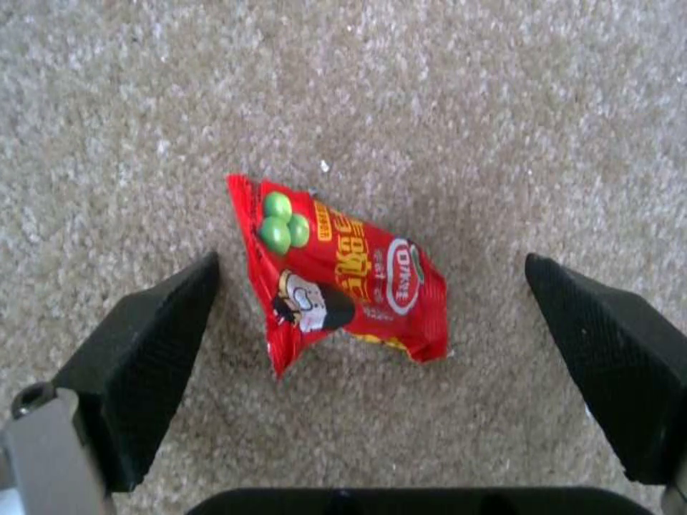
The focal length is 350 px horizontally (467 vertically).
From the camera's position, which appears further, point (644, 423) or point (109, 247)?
point (109, 247)

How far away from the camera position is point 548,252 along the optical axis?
130 mm

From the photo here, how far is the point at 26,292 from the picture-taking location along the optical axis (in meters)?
0.10

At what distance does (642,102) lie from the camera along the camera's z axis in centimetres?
13.9

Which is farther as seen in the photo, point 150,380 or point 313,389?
point 313,389

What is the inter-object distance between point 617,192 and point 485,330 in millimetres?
70

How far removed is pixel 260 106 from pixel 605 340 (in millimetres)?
109

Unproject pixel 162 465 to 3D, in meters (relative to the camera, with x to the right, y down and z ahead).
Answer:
(-0.057, 0.049, 0.108)

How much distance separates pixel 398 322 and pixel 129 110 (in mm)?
98

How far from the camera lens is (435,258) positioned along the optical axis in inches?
4.83

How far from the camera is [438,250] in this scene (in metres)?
0.12

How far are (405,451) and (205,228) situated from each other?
0.287 ft

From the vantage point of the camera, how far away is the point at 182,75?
11.0cm

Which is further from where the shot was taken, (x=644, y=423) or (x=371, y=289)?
(x=371, y=289)

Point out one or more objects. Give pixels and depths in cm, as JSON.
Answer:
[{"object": "red snack wrapper", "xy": [336, 279], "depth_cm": 10.7}]

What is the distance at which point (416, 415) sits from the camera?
0.397 feet

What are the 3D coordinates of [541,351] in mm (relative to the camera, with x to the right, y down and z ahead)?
(73, 26, 129)

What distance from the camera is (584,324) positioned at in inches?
3.58
